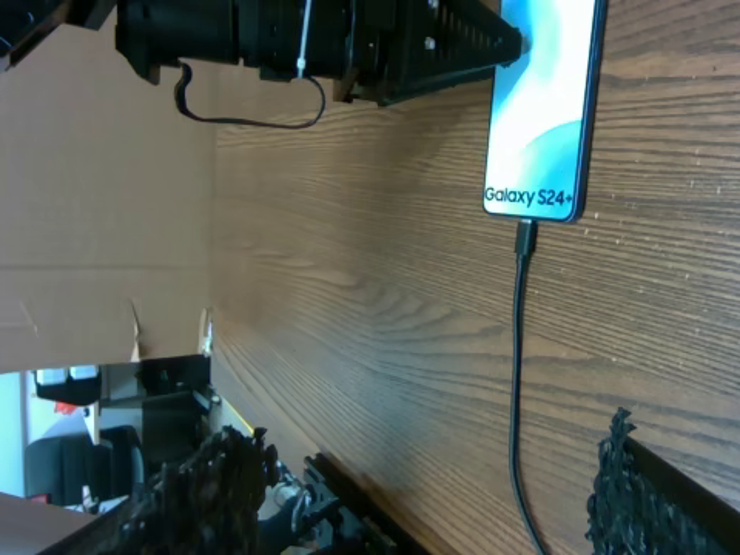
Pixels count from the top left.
Question: Which sideways direction, right or left, would not bring the gripper nearer to the phone seen at (546, 108) as the camera sees it?
Answer: left

Question: Which is nearer to bumping into the bottom border of the picture: the phone seen at (546, 108) or the charger seen at (515, 370)?
Answer: the charger

